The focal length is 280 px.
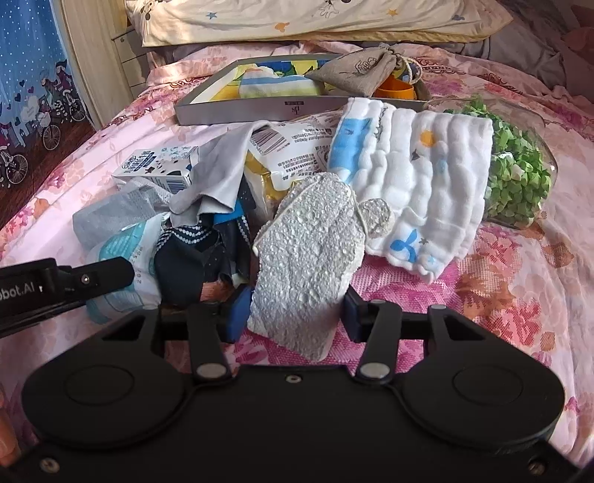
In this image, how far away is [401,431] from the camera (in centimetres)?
3.9

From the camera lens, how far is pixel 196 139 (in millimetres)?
372

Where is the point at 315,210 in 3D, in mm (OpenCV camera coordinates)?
(6, -15, 142)

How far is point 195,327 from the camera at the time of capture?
78 millimetres

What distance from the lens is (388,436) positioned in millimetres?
39

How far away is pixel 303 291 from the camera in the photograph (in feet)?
0.431

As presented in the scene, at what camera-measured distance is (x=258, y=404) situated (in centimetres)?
4.8

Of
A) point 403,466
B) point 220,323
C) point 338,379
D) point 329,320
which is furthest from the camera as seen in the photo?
point 329,320

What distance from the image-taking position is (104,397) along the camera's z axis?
4.0 centimetres

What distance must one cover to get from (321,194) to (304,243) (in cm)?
2.9

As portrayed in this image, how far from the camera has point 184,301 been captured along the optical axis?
0.574 ft

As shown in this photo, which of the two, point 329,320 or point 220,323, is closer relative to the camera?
point 220,323

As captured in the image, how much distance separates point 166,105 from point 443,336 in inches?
24.95

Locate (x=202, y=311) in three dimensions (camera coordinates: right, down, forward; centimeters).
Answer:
(-3.5, 2.5, 8.8)

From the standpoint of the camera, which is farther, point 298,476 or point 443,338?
point 443,338

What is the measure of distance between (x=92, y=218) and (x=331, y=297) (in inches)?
9.28

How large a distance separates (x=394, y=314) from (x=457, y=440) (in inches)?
2.27

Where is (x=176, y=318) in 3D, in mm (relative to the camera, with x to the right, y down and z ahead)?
(-45, 28, 88)

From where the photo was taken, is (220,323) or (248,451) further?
(220,323)

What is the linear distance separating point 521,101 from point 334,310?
0.644 meters

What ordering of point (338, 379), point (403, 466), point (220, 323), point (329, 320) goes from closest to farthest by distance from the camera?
point (403, 466) < point (338, 379) < point (220, 323) < point (329, 320)

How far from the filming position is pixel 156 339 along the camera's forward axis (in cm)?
7.2

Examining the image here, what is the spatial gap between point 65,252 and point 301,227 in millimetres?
268
